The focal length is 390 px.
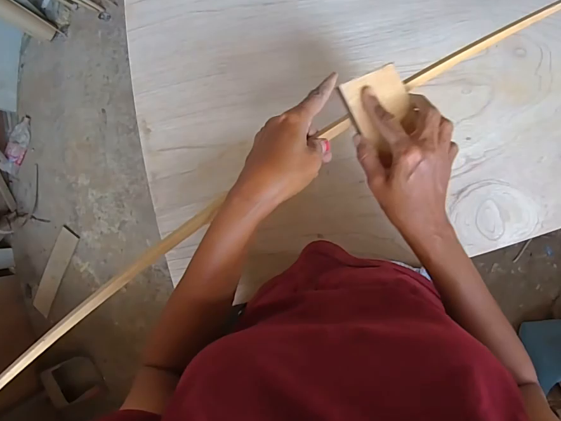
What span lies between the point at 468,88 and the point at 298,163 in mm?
378

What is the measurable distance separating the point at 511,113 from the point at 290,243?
1.301 feet

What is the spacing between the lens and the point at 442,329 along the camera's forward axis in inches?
9.72

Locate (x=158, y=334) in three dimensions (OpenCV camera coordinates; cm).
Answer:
(-11.1, 10.9, 32.7)

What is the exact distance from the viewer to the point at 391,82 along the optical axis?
0.361m

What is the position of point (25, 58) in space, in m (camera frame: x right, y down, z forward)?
(-1.161, -0.685, 1.384)

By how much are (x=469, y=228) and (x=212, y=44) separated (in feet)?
1.539

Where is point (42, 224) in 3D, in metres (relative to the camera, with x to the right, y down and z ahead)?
(-0.949, 0.044, 1.342)

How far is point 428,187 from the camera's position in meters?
0.322

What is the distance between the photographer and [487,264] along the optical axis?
122.8 centimetres

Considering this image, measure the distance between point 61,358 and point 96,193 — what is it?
64.8cm

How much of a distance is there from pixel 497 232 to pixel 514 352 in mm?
247

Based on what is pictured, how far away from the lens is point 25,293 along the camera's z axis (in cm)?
134.4

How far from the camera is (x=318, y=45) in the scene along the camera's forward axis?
1.774ft

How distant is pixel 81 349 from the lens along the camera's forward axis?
131.6 centimetres

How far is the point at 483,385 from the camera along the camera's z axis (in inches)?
7.94

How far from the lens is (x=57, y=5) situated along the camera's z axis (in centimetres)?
135.7
